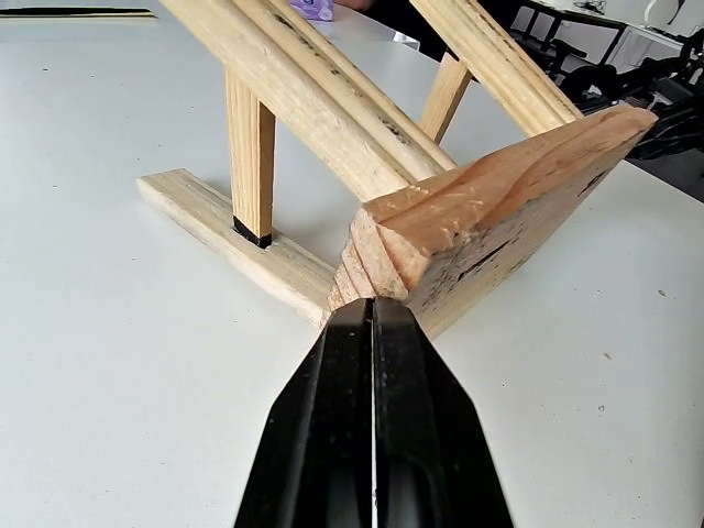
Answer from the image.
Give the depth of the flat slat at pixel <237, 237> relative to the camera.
22.0 cm
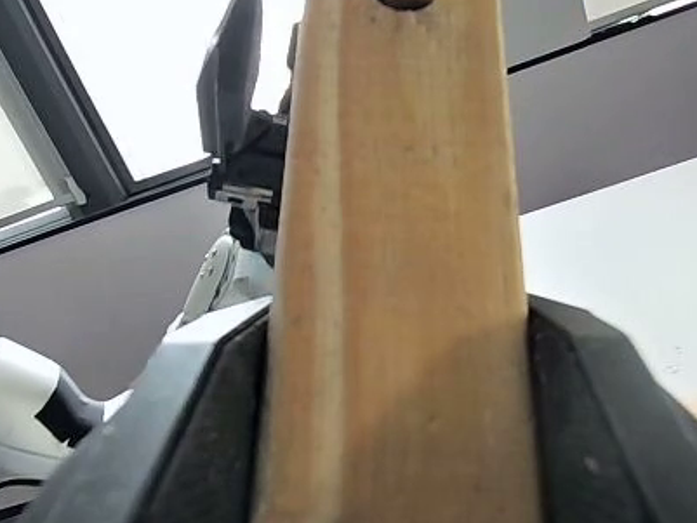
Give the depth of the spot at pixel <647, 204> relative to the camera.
72.9 cm
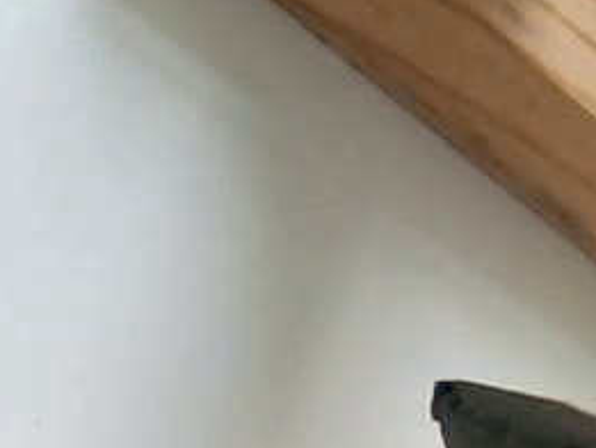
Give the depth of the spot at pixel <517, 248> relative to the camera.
16.4 cm
